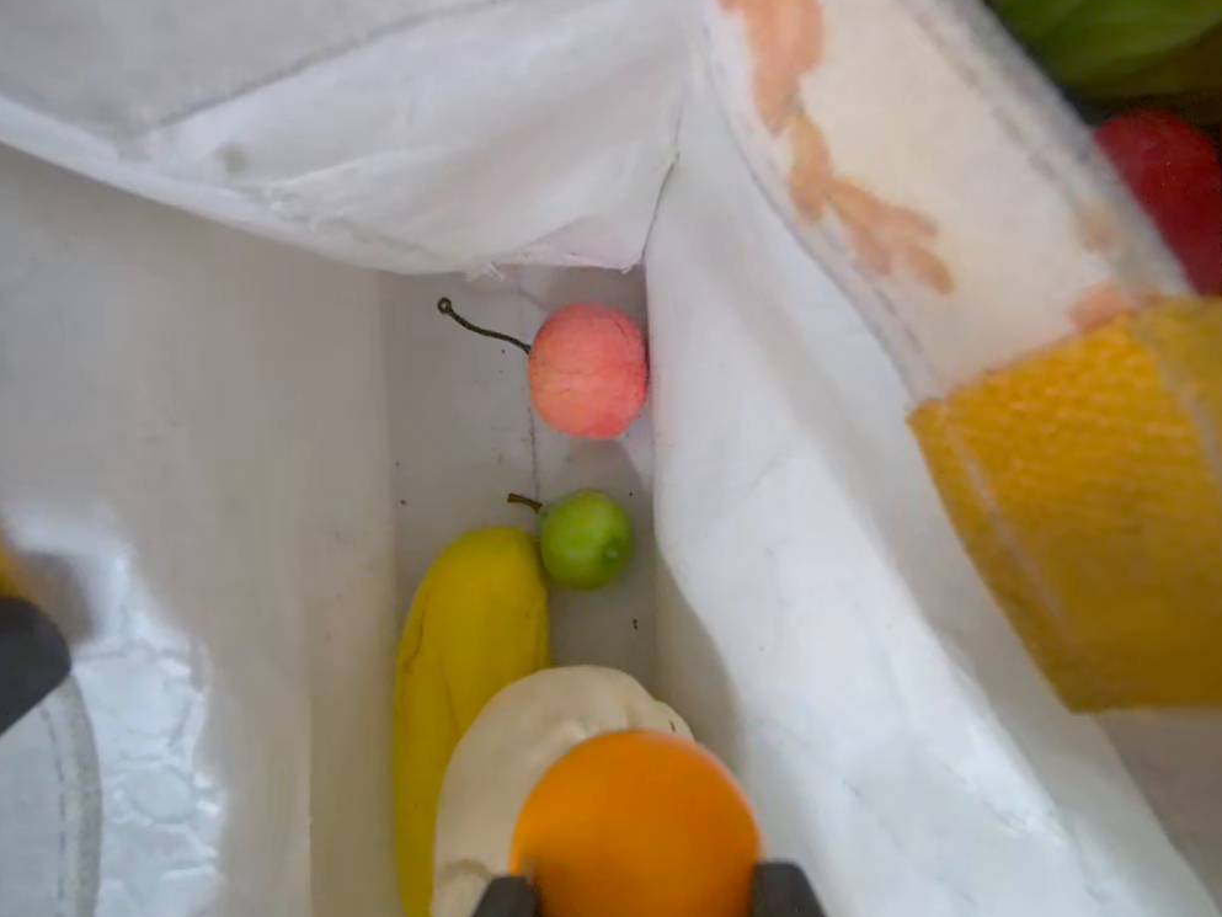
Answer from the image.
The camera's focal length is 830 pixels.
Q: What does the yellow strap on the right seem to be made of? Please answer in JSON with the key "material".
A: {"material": "woven fabric"}
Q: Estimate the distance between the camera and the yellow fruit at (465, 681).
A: 24.4 cm
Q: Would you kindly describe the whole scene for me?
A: The camera looks down into a white bag with several fruit-like items at the bottom, including a pinkish one with a long stem, a small green one and a long yellow one. A round orange item sits between dark gripper fingers at the lower edge, next to a pale, cream-coloured object. A yellow strap lies on the right, with something red and something green beyond the bag's edge.
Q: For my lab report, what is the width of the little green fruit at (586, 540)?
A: 3.0 cm
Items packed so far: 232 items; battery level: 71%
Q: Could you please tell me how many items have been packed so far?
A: 232 items
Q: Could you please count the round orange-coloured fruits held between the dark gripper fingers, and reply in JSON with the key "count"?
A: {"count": 1}
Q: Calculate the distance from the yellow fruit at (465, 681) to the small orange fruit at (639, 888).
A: 16.6 cm
